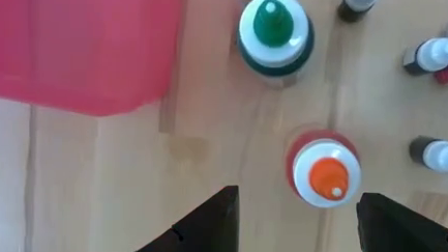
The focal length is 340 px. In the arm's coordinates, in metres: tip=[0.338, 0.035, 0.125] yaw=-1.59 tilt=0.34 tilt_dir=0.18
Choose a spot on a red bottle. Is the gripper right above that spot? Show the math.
Red bottle: pixel (323, 169)
Going straight down, the gripper lands at: (301, 192)
Offset right in the picture ≈ 0.008 m
Offset up in the picture ≈ 0.009 m
Picture right, in the arm's axes = (cos(yaw), sin(yaw)) = (cos(-1.59), sin(-1.59)) = (-0.019, -1.000)
Picture up, in the arm's axes = (-sin(yaw), cos(yaw)) = (1.000, -0.019)
Move = offset right × picture right + offset up × picture up = 0.008 × (-0.019, -1.000) + 0.009 × (1.000, -0.019) = (0.009, -0.008) m
Goal = tip + move = (0.338, 0.035) + (0.009, -0.008) = (0.347, 0.027) m
Distance to move = √(0.009² + (-0.008)²) = 0.012 m
Lined up (within 0.02 m)? 0.012 < 0.02, so yes
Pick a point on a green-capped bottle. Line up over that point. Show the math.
Green-capped bottle: pixel (274, 31)
Going straight down, the gripper lands at: (301, 192)
Offset right in the picture ≈ -0.010 m
Offset up in the picture ≈ 0.061 m
Picture right, in the arm's axes = (cos(yaw), sin(yaw)) = (cos(-1.59), sin(-1.59)) = (-0.019, -1.000)
Picture up, in the arm's axes = (-sin(yaw), cos(yaw)) = (1.000, -0.019)
Move = offset right × picture right + offset up × picture up = -0.010 × (-0.019, -1.000) + 0.061 × (1.000, -0.019) = (0.061, 0.009) m
Goal = tip + move = (0.338, 0.035) + (0.061, 0.009) = (0.399, 0.044) m
Distance to move = √(0.061² + 0.009²) = 0.062 m
Lined up before moving (within 0.02 m)? 0.062 ≥ 0.02, so no
